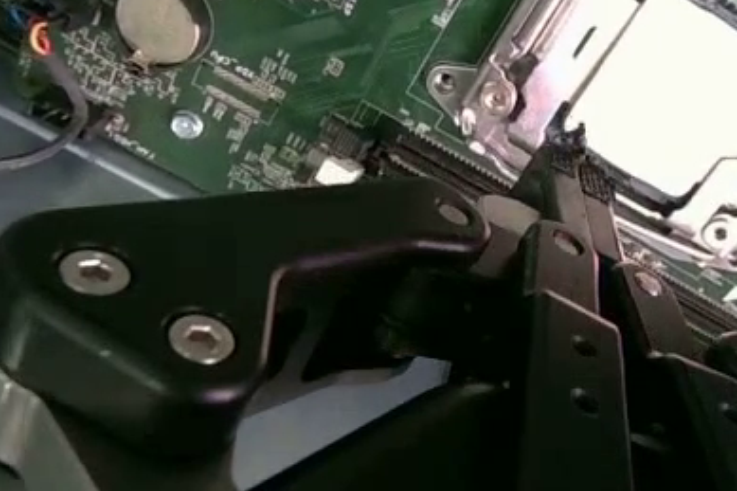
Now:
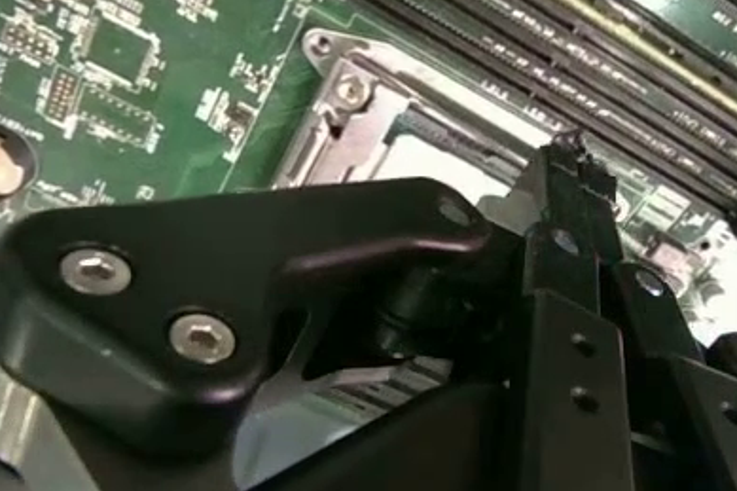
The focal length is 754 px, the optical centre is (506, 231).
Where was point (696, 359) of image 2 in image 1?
on the gripper
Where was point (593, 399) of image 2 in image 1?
on the gripper
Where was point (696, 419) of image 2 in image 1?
on the gripper
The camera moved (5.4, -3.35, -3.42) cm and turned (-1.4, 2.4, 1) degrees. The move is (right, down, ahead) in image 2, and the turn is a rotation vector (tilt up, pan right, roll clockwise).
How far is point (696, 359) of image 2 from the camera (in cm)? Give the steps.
In image 1: it moves with the camera, so can't triangulate
Depth ≈ 11.1 cm
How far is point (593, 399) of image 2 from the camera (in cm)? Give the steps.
In image 1: it moves with the camera, so can't triangulate
Depth ≈ 8.6 cm
